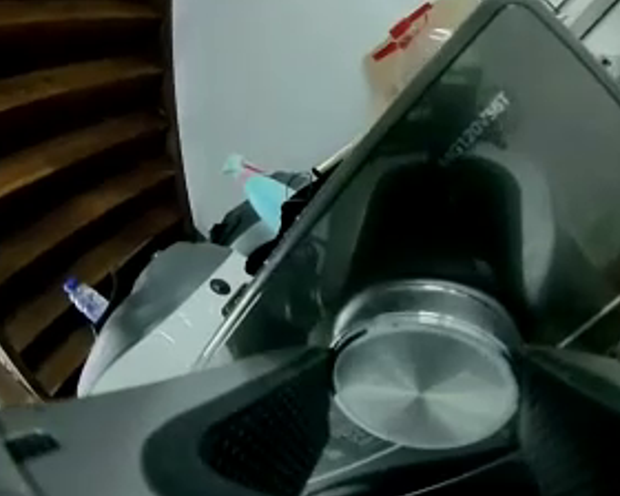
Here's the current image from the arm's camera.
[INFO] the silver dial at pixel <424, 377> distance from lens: 3.7 in
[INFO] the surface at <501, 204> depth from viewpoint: 3.2 in
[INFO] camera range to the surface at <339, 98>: 58.0 in
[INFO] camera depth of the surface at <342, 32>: 52.5 in
